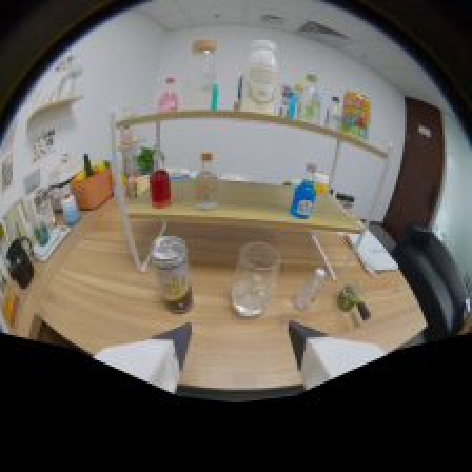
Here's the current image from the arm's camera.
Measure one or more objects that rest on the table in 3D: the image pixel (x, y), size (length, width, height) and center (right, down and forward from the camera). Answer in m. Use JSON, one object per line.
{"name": "silver beverage can", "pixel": [169, 256], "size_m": [0.051, 0.048, 0.143], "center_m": [-0.099, 0.078, 0.288]}
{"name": "clear drinking glass", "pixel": [253, 287], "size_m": [0.066, 0.065, 0.135], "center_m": [0.030, 0.085, 0.303]}

